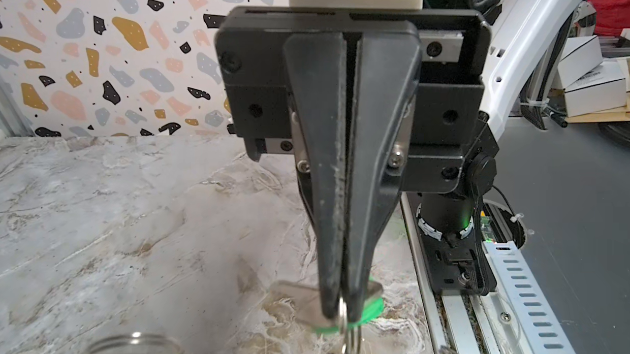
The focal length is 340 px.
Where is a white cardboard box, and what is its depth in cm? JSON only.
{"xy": [596, 92], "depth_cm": 64.0}
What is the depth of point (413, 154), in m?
0.149
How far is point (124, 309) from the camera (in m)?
0.360
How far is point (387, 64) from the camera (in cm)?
10.9
